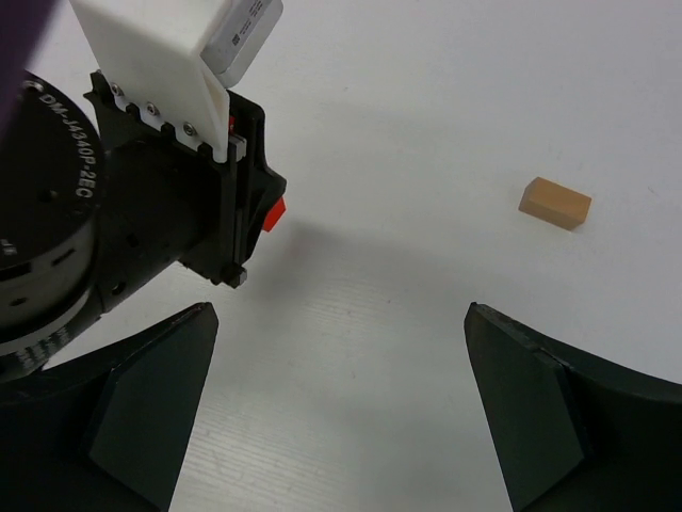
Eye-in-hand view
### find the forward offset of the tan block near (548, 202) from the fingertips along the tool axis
7.3 in

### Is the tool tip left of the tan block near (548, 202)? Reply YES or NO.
YES

